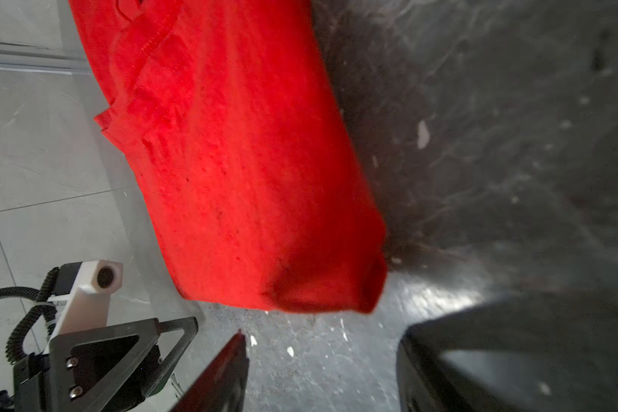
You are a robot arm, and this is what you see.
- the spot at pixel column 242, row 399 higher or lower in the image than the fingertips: lower
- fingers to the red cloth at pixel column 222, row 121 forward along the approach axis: 5.3 centimeters
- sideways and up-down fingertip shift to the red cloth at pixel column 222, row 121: left by 4.3 centimeters and up by 6.6 centimeters
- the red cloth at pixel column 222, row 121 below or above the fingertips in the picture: above
